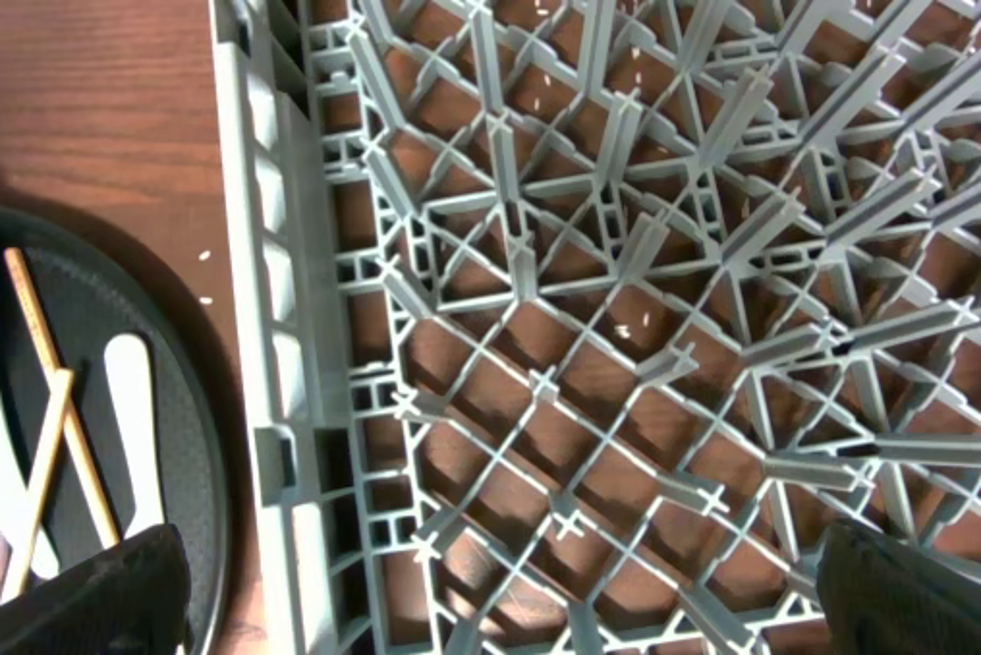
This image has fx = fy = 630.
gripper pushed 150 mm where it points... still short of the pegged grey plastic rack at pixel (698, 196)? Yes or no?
yes
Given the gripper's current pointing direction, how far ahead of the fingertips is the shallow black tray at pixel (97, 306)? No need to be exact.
25 cm
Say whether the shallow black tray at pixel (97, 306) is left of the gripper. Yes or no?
yes
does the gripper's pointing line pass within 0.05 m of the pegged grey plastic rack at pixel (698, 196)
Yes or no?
no
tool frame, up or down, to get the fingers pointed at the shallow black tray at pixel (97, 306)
down
